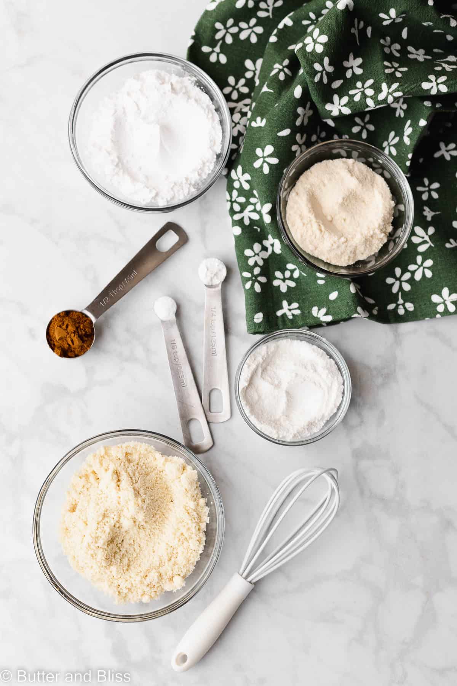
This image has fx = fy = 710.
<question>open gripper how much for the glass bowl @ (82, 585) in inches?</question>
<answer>4.6 inches</answer>
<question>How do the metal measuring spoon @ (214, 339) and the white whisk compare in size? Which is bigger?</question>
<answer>The white whisk</answer>
